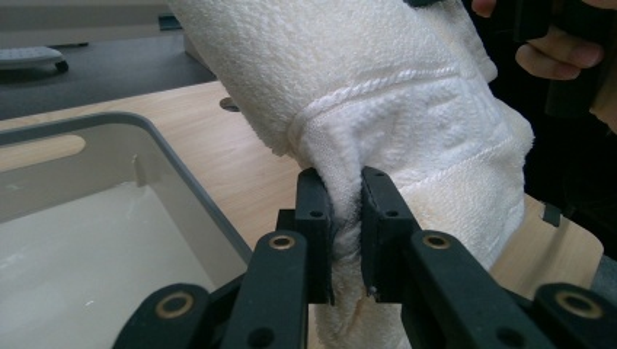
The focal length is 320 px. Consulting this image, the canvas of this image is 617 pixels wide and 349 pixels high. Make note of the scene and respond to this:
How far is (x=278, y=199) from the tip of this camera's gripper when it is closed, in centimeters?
26.7

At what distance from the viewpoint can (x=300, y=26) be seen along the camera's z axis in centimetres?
9.5

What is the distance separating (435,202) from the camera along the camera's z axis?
114 millimetres

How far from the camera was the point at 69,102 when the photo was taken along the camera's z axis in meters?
1.392

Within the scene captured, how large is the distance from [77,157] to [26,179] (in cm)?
4.3

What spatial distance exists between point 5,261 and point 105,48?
1.996 meters

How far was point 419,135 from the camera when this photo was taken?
0.121 meters

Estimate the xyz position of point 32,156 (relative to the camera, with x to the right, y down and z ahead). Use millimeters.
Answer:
(-247, -17, 280)

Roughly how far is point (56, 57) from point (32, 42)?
498 mm

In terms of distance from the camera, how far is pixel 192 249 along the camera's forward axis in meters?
0.299

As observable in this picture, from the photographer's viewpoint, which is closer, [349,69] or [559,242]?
[349,69]

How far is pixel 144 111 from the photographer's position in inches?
18.26

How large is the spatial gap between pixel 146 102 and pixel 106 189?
0.645 feet

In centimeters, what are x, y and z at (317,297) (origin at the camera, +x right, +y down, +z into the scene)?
(0.2, 3.2, 8.1)

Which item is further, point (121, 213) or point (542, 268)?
point (542, 268)

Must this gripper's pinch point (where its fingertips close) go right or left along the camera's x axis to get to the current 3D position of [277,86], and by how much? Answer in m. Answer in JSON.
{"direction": "left", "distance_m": 0.019}

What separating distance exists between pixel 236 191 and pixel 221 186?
18mm

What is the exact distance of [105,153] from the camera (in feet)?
1.032

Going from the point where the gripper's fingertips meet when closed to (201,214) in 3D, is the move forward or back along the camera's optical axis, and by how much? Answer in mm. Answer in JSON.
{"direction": "forward", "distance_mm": 139}

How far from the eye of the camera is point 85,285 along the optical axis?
26.0 cm

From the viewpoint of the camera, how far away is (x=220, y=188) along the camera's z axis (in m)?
0.373

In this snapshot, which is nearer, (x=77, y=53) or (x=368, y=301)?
(x=368, y=301)

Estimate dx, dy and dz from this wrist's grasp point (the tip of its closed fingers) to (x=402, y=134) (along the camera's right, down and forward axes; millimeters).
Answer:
(25, -22, 2)

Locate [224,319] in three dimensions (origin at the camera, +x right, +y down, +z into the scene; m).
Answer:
(-0.017, 0.030, 0.065)

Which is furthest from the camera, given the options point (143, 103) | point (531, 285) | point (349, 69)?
point (143, 103)

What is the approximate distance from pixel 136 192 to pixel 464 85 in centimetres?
33.0

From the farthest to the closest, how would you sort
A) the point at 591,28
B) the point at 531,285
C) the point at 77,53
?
the point at 77,53 → the point at 531,285 → the point at 591,28
